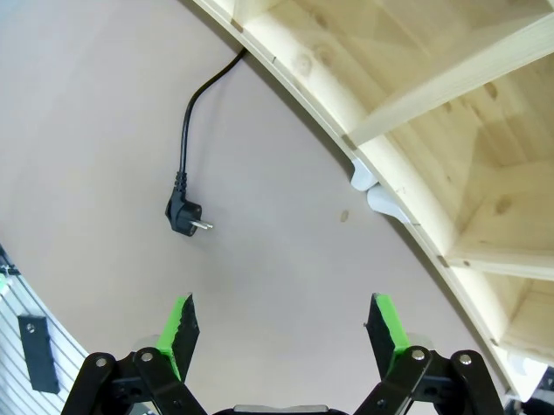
1. If you measured straight from the spot at pixel x=299, y=402 to the spot at pixel x=405, y=280 with a ruler, what would you get? Answer in a sentence.
In the real scene, the spot at pixel x=299, y=402 and the spot at pixel x=405, y=280 are separated by 22.3 centimetres, point to point.
2. Does the spot at pixel x=439, y=235 sit beyond the 18 centimetres mark from the camera? (Y/N)
Y
3. Compute the depth of the spot at pixel x=448, y=198 in camera coordinates. Answer in a sentence.
From the lens, the spot at pixel x=448, y=198 is about 34.9 centimetres away.
